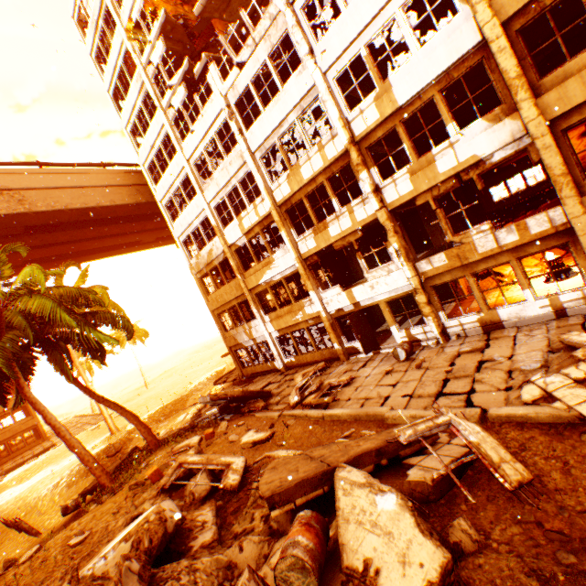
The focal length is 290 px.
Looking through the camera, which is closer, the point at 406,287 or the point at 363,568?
the point at 363,568

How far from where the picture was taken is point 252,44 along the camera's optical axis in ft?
43.3

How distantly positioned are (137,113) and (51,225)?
35.9ft

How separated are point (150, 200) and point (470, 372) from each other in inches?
1018

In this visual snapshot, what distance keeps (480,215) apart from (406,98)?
15.9 metres

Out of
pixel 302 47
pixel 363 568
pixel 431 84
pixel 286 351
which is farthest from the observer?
pixel 286 351

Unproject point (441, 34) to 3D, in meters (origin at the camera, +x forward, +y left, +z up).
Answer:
(9.06, -4.60, 8.00)

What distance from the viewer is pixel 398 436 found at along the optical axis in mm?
4848

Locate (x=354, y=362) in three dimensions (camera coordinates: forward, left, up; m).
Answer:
(14.23, -3.00, -3.36)

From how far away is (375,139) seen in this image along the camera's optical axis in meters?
11.2

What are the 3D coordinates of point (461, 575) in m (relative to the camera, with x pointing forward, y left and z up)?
(3.66, -2.11, -3.53)

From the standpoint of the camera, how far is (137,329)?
49.0 meters

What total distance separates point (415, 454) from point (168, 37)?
2354cm

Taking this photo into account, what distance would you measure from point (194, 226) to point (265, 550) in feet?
61.8

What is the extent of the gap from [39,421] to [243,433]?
39841 millimetres

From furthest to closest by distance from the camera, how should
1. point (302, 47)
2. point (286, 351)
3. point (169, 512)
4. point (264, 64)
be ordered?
point (286, 351) > point (264, 64) > point (302, 47) > point (169, 512)

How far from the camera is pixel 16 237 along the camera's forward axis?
21062 mm

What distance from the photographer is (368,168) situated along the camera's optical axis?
11695 mm

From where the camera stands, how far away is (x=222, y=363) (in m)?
36.9

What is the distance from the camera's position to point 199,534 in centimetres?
565

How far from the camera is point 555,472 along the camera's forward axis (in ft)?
15.6

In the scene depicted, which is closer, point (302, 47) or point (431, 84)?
point (431, 84)

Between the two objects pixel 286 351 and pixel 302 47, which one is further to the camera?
pixel 286 351
